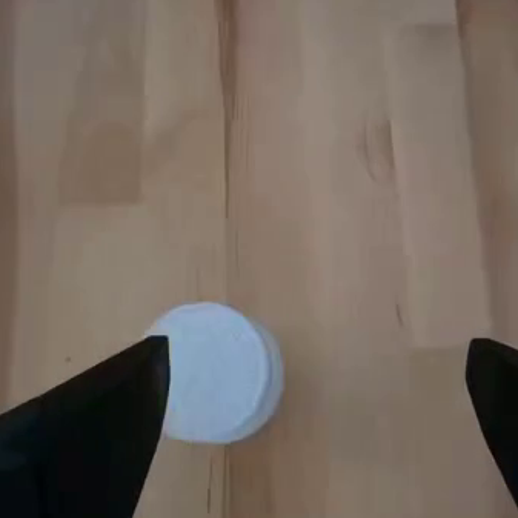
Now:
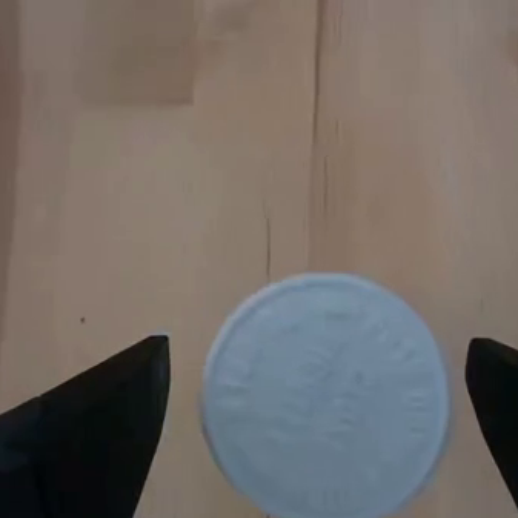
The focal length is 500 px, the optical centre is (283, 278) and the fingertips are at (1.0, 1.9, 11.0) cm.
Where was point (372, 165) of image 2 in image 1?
[268, 231]
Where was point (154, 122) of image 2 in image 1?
[114, 213]
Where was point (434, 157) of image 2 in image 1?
[310, 223]
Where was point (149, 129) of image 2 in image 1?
[111, 218]
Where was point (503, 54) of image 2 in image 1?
[353, 150]
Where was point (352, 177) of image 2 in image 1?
[254, 241]
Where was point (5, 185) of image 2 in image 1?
[10, 267]
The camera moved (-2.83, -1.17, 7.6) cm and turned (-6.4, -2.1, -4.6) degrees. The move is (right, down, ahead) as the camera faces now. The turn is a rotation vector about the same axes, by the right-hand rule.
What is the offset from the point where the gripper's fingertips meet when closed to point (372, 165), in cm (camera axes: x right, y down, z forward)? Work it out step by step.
In image 1: (268, 231)
Lens distortion: small
Without the rotation = (268, 231) rotated by (6.4, 2.1, 4.6) degrees = (292, 174)
Shift in x = 292 - 372 = -80 px
Pixels from centre = 292 - 283 = 9 px
Depth = (focal length × move right - pixels from centre × move ahead) / shift = (500 × (-2.83) - 9 × 7.6) / (-80) = (-1415 - 68.4) / (-80) = -1483.4 / (-80) = 18.5 cm
Right of the camera = (x - centre x) × depth / focal length = (372 - 283) × 18.5 / 500 = 3.3 cm
Down from the camera = (y - centre y) × depth / focal length = (165 - 278) × 18.5 / 500 = -4.2 cm
Offset = (right, down, depth) - fingertips = (3.3, -4.2, 18.5) - (1.0, 1.9, 11.0) = (2.3, -6.1, 7.5) cm
Would the fingertips close on that exact spot? no
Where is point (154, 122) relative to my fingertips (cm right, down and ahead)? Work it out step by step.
In image 1: (114, 213)
Lens distortion: small, but the shift is too small to rely on once the turn is undone
Estimated depth ≈ 19.1 cm
Right of the camera = (x - centre x) × depth / focal length = (154 - 283) × 19.1 / 500 = -4.9 cm
Down from the camera = (y - centre y) × depth / focal length = (122 - 278) × 19.1 / 500 = -6.0 cm
Offset = (right, down, depth) - fingertips = (-4.9, -6.0, 19.1) - (1.0, 1.9, 11.0) = (-5.9, -7.9, 8.1) cm
Would the fingertips close on that exact spot? no
